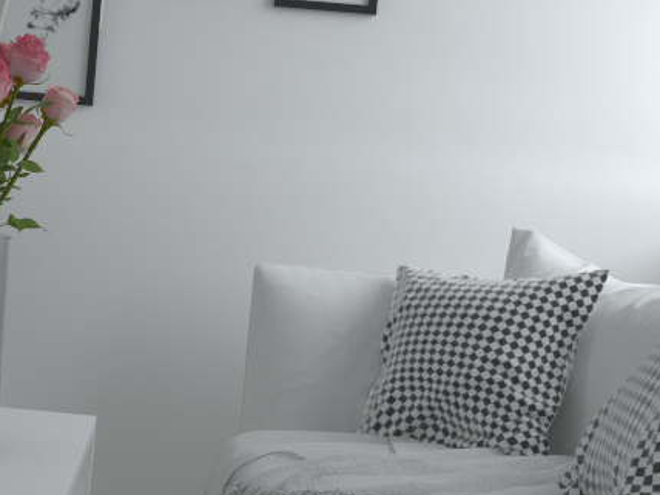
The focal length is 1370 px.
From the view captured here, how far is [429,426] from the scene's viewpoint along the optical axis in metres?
2.50

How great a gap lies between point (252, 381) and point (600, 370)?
0.69 meters

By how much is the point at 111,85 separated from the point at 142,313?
497mm

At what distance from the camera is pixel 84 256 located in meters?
2.92

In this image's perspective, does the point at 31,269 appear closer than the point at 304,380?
No

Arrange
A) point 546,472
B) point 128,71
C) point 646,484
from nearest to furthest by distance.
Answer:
point 646,484
point 546,472
point 128,71

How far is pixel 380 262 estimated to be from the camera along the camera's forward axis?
2.99 m

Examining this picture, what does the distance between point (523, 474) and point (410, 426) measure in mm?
356

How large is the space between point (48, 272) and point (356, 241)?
670 millimetres

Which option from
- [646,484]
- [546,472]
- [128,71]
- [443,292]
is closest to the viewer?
[646,484]

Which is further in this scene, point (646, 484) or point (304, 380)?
point (304, 380)

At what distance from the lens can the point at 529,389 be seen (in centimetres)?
240

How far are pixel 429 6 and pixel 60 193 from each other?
88cm

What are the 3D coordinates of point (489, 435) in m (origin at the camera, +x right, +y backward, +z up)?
(0.27, -2.40, -0.32)

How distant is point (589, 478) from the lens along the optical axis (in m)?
2.12

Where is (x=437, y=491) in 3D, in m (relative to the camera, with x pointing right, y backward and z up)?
(0.16, -2.08, -0.36)

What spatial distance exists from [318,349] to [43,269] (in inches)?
26.0

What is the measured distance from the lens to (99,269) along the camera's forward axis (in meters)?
2.93

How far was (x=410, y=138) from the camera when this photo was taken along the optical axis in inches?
117

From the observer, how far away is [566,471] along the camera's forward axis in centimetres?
222

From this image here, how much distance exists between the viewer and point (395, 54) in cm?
296

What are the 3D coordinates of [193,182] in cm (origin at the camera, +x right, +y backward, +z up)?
(-29, -294, 14)
